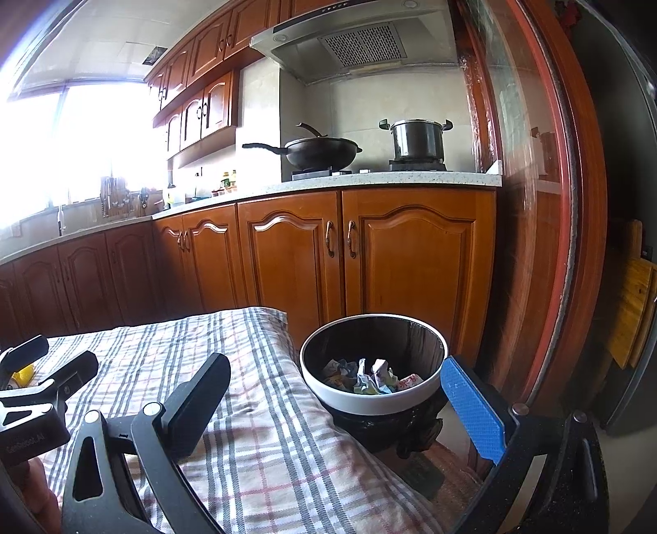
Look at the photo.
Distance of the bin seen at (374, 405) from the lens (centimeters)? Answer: 24.1 centimeters
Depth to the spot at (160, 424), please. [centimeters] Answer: 5.7 centimeters
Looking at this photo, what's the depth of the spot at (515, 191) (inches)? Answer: 21.6 inches
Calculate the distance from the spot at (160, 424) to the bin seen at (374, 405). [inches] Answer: 8.8 inches
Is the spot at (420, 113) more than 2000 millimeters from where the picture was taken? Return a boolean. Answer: false
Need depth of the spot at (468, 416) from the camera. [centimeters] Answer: 7.6 centimeters
